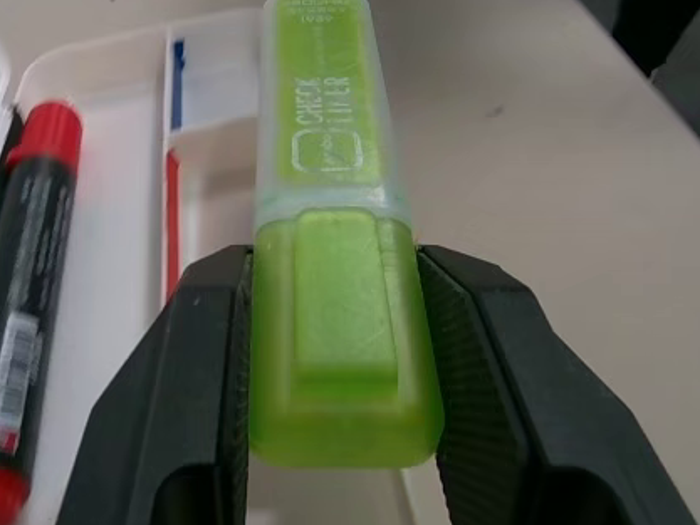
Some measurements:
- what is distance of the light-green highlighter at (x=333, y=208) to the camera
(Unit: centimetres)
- 10.4 cm or so.
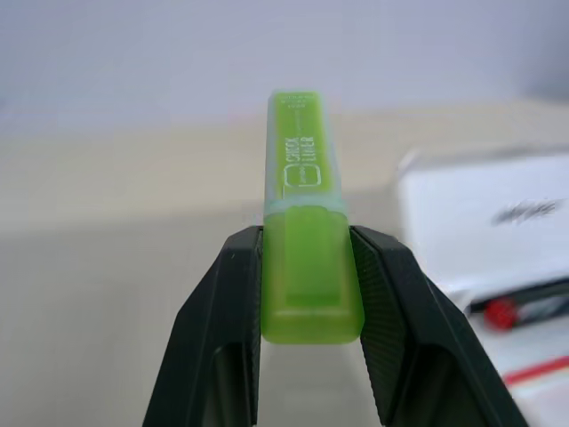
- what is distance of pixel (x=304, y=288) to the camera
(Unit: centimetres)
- 8.3 cm or so.
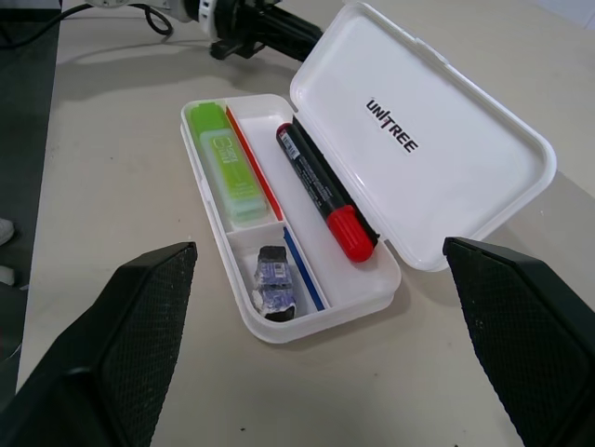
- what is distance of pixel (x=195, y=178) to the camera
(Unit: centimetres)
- 24.6 cm or so.
